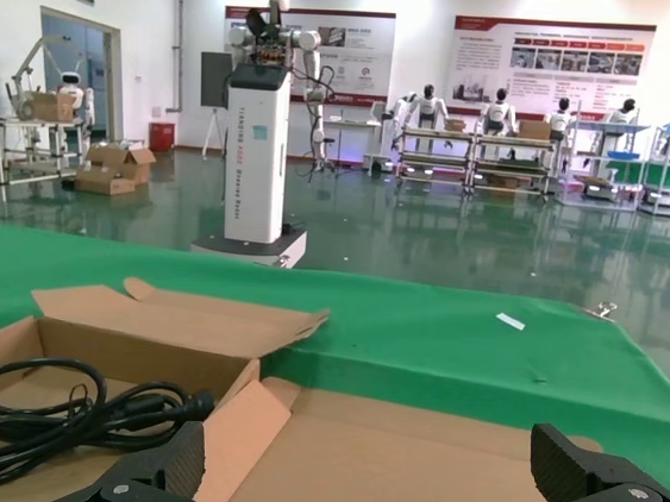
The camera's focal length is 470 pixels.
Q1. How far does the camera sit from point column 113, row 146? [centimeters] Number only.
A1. 484.2

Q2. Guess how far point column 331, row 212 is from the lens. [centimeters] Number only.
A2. 444.1

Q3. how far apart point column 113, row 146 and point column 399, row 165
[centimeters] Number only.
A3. 332.9

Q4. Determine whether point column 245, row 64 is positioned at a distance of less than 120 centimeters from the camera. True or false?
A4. False

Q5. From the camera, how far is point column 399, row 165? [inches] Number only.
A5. 233.5

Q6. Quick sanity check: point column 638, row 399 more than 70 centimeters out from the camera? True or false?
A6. False

